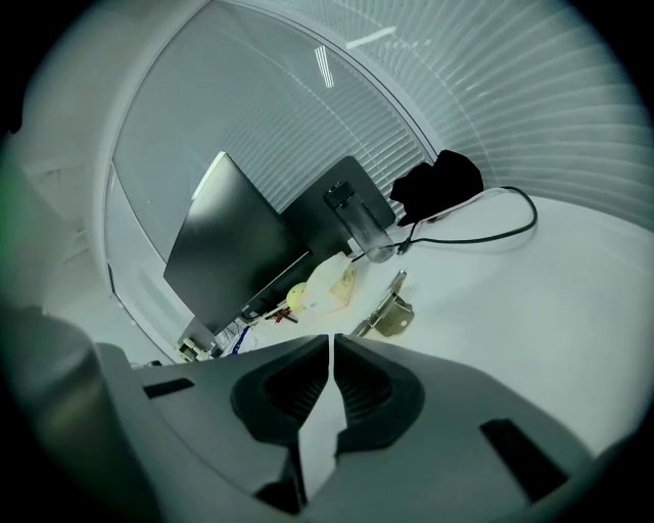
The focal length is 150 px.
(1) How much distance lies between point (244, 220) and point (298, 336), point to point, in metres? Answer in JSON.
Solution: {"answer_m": 0.32}
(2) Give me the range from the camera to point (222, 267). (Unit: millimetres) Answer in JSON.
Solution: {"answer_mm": 432}
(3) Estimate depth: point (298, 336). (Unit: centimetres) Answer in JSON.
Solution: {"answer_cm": 34}
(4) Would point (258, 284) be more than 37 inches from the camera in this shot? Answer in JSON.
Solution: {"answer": false}
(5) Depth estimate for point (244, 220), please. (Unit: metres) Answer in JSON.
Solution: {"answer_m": 0.37}
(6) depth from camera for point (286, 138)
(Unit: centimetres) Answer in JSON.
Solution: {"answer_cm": 41}
